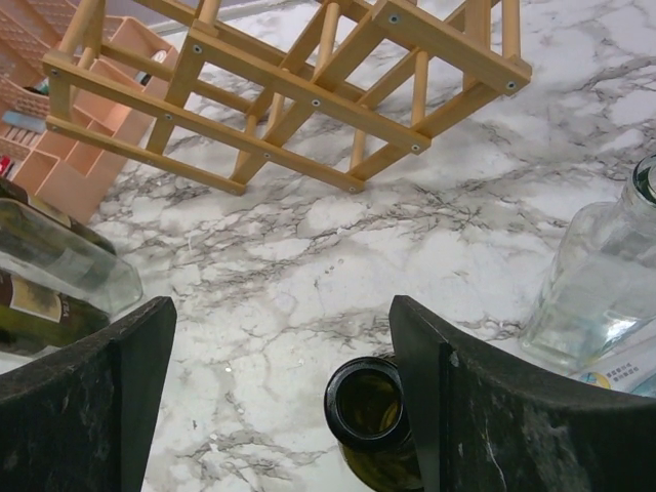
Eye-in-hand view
measured depth of the spot at pixel x=288, y=287 (mm) = 490
the spot at pixel x=533, y=193 distance from viewpoint (mm) = 460
line length the spot at pixel x=533, y=193 to the spot at pixel x=360, y=349 (mm) = 234
shallower of the spot at pixel x=119, y=75 and the spot at pixel x=158, y=383 = spot at pixel x=158, y=383
the spot at pixel x=360, y=349 camera distance (mm) = 442
the spot at pixel x=179, y=72 depth estimate (mm) = 375
estimated depth of the spot at pixel x=49, y=300 (mm) = 444
the spot at pixel x=119, y=75 ↔ the spot at pixel x=49, y=300 distance (mm) = 362
